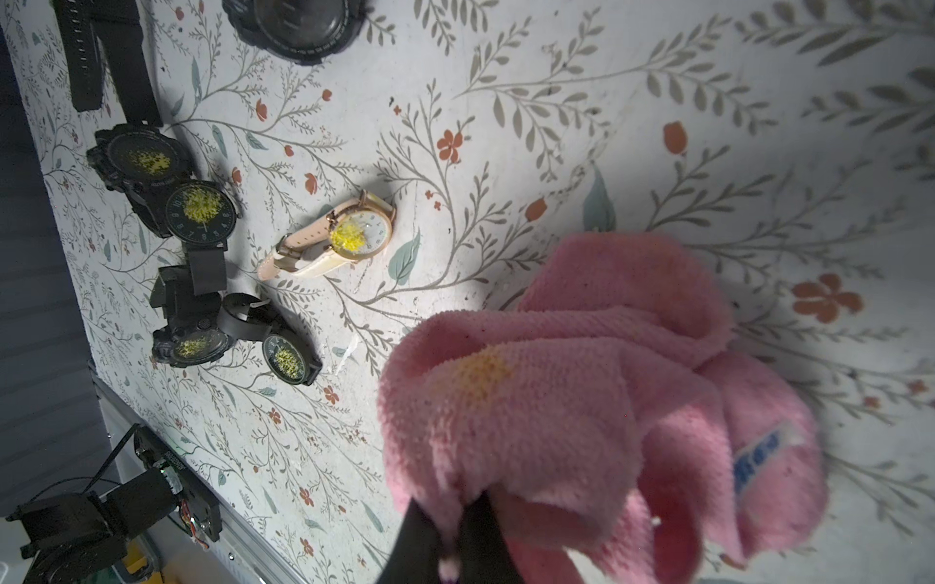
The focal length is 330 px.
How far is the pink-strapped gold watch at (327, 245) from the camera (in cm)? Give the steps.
Physical size ≈ 2.7 cm
Edge pixels: (314, 222), (340, 266)
Apparent size = √((340 - 314)² + (266 - 222)²) = 51 px
Depth = focal length · physical size / apparent size = 330 · 2.7 / 51 = 17.5 cm
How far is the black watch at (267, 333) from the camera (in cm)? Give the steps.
Physical size ≈ 8.0 cm
Edge pixels: (224, 298), (317, 374)
Apparent size = √((317 - 224)² + (374 - 298)²) = 120 px
Depth = focal length · physical size / apparent size = 330 · 8.0 / 120 = 22.0 cm
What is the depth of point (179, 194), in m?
0.217
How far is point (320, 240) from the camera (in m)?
0.182
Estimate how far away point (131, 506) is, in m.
0.404
